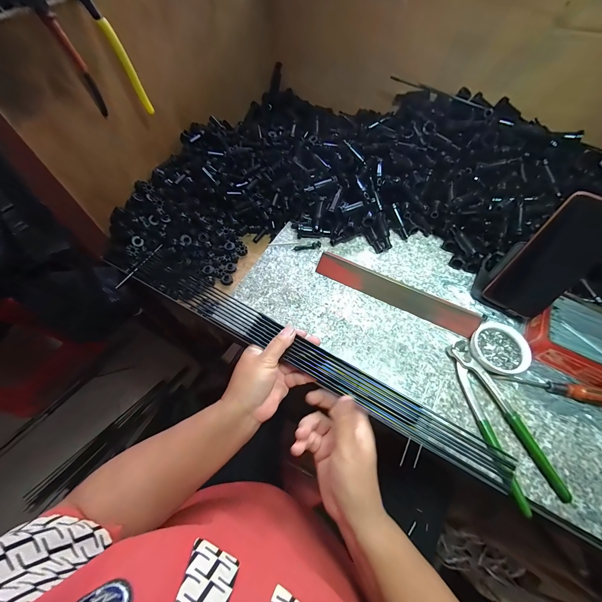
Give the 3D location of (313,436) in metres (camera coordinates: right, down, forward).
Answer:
(0.015, 0.156, 0.307)

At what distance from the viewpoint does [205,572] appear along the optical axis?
0.20 meters

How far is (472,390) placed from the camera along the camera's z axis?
0.37m

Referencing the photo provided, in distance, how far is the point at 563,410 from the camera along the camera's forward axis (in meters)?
0.36

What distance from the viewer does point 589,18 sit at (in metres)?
0.41

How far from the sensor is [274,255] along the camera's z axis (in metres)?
0.48

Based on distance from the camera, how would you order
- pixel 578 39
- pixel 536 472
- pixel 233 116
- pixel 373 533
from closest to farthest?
pixel 373 533 < pixel 536 472 < pixel 578 39 < pixel 233 116

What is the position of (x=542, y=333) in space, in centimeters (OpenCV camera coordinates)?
(33.7, 4.6, 37.3)

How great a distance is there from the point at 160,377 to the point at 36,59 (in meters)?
1.09

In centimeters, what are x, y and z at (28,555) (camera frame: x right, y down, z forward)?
(-20.4, 19.1, 20.0)

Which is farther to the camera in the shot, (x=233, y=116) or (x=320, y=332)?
(x=233, y=116)

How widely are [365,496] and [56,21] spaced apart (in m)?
0.61

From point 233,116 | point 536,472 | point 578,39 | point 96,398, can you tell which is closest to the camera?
point 536,472

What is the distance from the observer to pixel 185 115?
1.703ft

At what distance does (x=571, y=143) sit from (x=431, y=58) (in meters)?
0.31

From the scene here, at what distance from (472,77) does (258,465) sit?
0.87 m

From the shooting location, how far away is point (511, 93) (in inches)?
19.68

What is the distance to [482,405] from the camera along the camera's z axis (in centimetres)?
36.0

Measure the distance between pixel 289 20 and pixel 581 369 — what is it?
900 mm

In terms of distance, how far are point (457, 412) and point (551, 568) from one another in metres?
0.61

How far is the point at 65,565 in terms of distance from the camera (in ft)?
0.68

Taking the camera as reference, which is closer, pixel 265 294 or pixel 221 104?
pixel 265 294

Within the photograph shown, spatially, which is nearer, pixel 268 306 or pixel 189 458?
pixel 189 458
